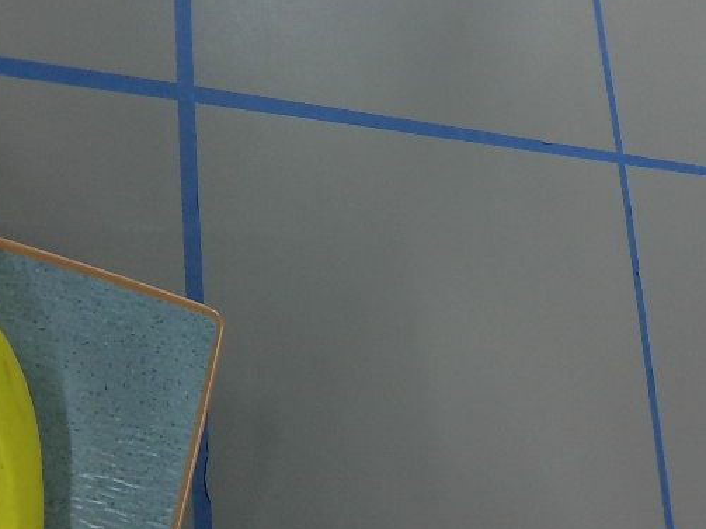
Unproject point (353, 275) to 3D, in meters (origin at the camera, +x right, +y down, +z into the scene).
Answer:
(0.000, 0.007, 0.419)

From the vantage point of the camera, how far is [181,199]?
1.189 ft

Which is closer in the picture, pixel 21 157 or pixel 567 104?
pixel 21 157

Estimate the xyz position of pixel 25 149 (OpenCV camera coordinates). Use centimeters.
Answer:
(-16.5, -5.8, 32.0)

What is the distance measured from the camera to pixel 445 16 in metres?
0.500

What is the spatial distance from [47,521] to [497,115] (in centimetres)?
41.2

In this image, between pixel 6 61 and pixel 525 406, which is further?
pixel 525 406

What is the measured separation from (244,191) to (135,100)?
0.080 metres

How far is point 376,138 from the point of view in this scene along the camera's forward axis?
445mm

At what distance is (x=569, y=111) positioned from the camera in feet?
1.851

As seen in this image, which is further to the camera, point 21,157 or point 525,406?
point 525,406

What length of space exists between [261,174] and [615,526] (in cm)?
38.6

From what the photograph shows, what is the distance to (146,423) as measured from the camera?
286mm

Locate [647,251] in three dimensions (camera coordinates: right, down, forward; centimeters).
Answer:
(26.1, -1.1, 59.5)

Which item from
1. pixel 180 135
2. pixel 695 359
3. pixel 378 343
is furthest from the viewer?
pixel 695 359

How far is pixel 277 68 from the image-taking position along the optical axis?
410 mm

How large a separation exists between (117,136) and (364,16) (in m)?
0.203

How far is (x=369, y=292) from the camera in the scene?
0.424 m

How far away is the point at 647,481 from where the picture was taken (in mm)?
547

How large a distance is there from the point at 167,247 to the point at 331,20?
19.9 centimetres

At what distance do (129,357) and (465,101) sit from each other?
325 mm

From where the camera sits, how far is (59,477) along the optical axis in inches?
10.72

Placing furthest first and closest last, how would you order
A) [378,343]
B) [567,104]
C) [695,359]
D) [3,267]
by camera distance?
[695,359] > [567,104] > [378,343] > [3,267]
